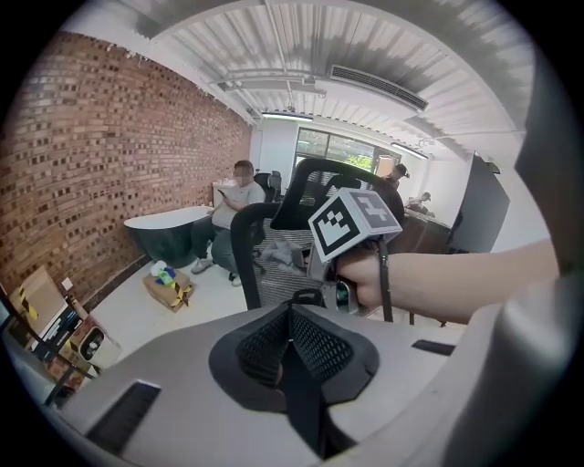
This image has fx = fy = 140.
Input: Report the depth value at the spot at (172,189).
a) 6.19 metres
b) 0.71 metres
c) 3.01 metres
d) 1.47 metres
Output: d)
Input: From the spot at (316,197), how far is the spot at (260,227)?
a) 0.14 metres
b) 0.08 metres
Output: a)
Input: How much distance separates the camera from the spot at (316,197)?
a) 0.46 metres
b) 0.27 metres
Output: b)
Input: Give me the depth of the spot at (260,227).
a) 0.16 metres
b) 0.30 metres
Output: b)
Input: Range to the spot at (217,182)?
a) 1.69 metres
b) 2.39 metres
c) 3.39 metres
Output: b)
Input: For this image, determine the depth of the spot at (314,131).
a) 6.04 metres
b) 11.23 metres
c) 20.88 metres
d) 3.25 metres
Output: d)
Input: I need the actual distance from the spot at (377,150) to the spot at (214,269), not the on-screen one.
a) 7.89 metres
b) 4.58 metres
Output: b)
Input: What is the distance between the camera and the spot at (214,269)?
a) 1.44 metres
b) 0.71 metres
Output: a)
